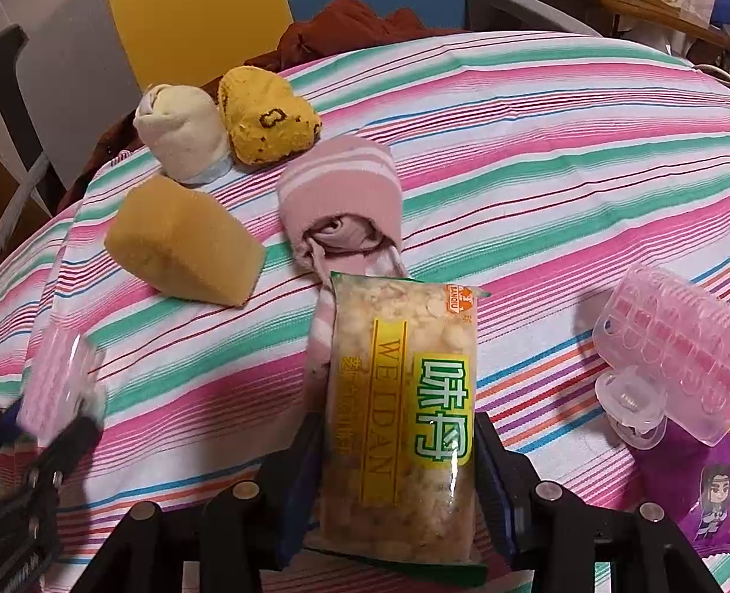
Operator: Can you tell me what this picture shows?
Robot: A robot gripper's black fingers are on either side of a clear snack package above a striped cloth, with rolled-up socks or cloth bundles, a tan block, pink translucent plastic items and a purple packet around it.
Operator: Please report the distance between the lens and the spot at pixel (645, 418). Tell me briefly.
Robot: Somewhere near 8.3 centimeters.
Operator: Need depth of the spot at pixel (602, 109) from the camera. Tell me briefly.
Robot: Looks like 19.8 centimeters.
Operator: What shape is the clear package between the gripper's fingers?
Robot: Roughly rectangular
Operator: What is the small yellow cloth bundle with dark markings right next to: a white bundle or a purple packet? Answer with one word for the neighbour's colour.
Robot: White
